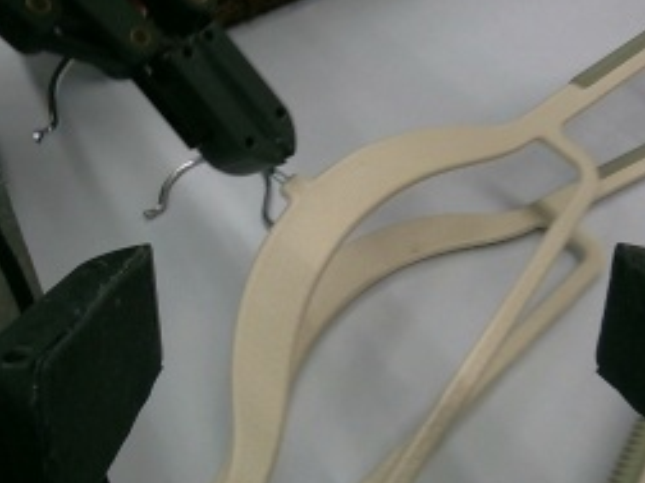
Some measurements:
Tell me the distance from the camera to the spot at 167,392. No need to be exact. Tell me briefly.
The depth of the spot at 167,392 is 18 cm.

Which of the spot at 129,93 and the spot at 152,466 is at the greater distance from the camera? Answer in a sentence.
Seen from the camera, of the spot at 129,93 and the spot at 152,466 the further one is the spot at 129,93.

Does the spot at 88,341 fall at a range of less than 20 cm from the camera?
yes

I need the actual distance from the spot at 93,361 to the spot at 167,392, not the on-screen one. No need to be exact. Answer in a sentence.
As the crow flies, the spot at 93,361 to the spot at 167,392 is 11 cm.

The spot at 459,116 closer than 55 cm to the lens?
yes

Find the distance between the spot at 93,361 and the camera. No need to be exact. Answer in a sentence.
The spot at 93,361 has a depth from the camera of 8 cm.

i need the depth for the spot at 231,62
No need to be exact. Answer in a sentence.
The camera is separated from the spot at 231,62 by 15 cm.

